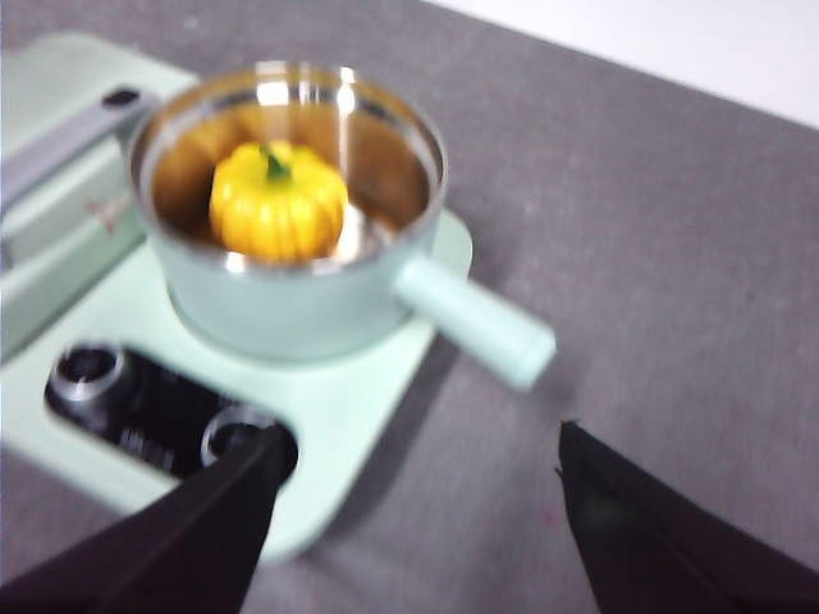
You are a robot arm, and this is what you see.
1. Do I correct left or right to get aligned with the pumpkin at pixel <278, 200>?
For the pumpkin at pixel <278, 200>, it's left.
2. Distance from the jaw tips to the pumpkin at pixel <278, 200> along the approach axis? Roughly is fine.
Still 22 centimetres.
